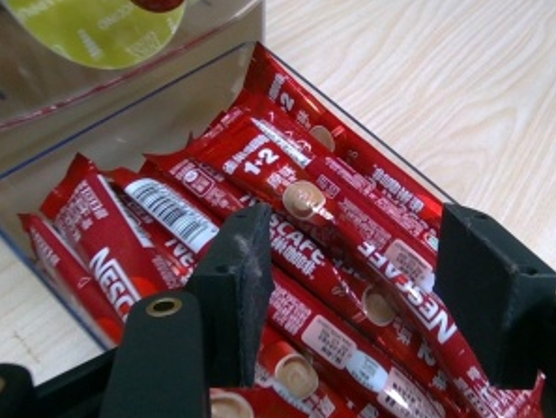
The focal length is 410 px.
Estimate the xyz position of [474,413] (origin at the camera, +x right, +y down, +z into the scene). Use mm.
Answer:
(60, 62, 117)

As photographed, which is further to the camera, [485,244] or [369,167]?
[369,167]

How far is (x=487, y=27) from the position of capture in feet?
1.141

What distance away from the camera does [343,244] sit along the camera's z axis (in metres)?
0.135

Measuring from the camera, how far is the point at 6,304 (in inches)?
7.70

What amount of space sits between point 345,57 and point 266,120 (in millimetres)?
173

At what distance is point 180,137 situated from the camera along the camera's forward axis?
0.603ft

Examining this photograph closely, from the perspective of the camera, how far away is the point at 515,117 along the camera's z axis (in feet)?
0.934

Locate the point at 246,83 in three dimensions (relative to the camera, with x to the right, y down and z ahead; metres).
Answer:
(-0.014, -0.057, 0.187)

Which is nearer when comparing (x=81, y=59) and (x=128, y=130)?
(x=81, y=59)

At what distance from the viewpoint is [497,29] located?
0.347m

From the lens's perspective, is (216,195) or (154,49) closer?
(154,49)

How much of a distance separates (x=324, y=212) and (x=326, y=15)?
26.3 cm

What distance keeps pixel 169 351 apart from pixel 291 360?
0.080 metres

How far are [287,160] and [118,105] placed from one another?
6.1 centimetres

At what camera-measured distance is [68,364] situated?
182 mm

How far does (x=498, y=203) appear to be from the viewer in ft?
0.784
